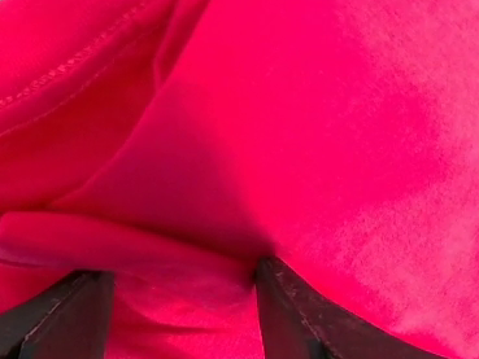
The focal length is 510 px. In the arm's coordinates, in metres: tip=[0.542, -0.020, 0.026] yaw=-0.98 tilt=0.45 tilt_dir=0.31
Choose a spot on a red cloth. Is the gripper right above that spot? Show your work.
Red cloth: pixel (366, 84)
Going straight down, the gripper lands at: (181, 263)
Offset right in the picture ≈ 0.049 m
Offset up in the picture ≈ 0.051 m
Picture right, in the arm's axes = (cos(yaw), sin(yaw)) = (cos(-0.98), sin(-0.98)) = (0.557, -0.830)
Picture up, in the arm's axes = (-sin(yaw), cos(yaw)) = (0.830, 0.557)
Move = offset right · picture right + offset up · picture up = 0.049 · (0.557, -0.830) + 0.051 · (0.830, 0.557) = (0.070, -0.012) m
New position = tip + move = (0.542, -0.020) + (0.070, -0.012) = (0.612, -0.032) m
Length of the move = √(0.070² + (-0.012)²) = 0.071 m
Lined up (within 0.02 m)? 0.071 ≥ 0.02, so no
